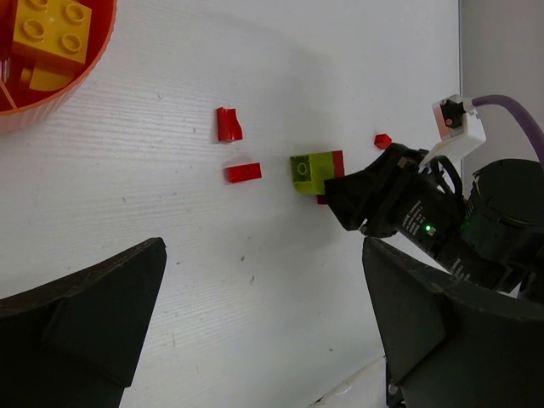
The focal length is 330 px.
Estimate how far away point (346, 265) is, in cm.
45.5
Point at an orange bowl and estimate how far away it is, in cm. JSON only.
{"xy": [23, 108], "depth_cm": 15.1}
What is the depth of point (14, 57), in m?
0.173
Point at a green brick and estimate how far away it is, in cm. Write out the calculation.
Location: (310, 169)
Edges: (293, 177), (333, 172)
Apparent size = sqrt((333 - 293)^2 + (177 - 172)^2) = 40 px
Physical size ≈ 4.6 cm
Distance = focal length * physical size / apparent size = 330 * 4.6 / 40 = 37.9 cm
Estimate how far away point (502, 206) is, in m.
0.224
